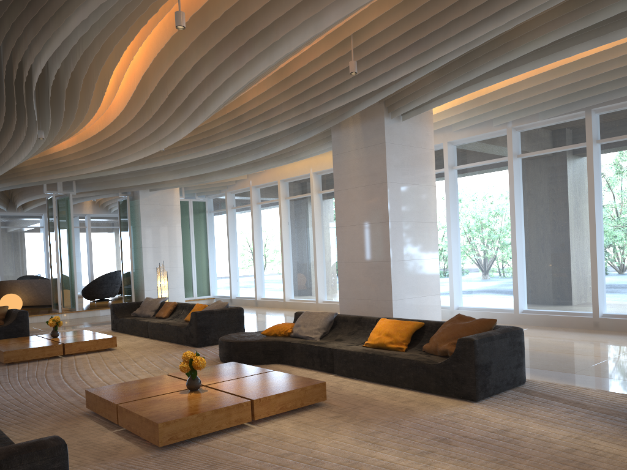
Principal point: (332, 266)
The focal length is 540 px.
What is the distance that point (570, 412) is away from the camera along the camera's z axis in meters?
4.40

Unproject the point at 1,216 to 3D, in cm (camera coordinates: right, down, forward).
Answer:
(-1221, -185, 2005)

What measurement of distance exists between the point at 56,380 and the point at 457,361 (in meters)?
4.81

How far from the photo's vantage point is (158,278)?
12399mm

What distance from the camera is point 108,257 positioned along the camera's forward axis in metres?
22.6

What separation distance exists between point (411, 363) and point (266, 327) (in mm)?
5958

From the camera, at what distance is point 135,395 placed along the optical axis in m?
4.76

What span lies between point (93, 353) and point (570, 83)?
27.7 feet

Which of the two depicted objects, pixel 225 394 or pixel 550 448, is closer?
pixel 550 448

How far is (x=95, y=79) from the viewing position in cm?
726

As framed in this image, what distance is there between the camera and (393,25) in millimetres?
6016

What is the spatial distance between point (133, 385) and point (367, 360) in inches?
92.2

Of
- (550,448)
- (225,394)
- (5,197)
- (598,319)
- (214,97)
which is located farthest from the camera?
(5,197)

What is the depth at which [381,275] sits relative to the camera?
8753mm

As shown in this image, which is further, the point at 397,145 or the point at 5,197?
the point at 5,197

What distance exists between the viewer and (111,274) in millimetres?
18390

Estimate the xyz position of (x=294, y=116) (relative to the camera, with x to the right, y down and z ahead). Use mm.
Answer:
(-602, -2405, 8716)

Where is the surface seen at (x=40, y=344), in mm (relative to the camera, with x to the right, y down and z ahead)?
(-4447, 1196, 8264)

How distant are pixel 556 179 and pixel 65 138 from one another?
9.32 meters

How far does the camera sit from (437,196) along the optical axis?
36.5ft

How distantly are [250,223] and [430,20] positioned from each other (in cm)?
1119

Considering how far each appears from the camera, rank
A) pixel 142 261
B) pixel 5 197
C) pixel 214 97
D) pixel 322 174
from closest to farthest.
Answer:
pixel 214 97
pixel 322 174
pixel 142 261
pixel 5 197

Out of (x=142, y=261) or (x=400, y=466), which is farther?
(x=142, y=261)
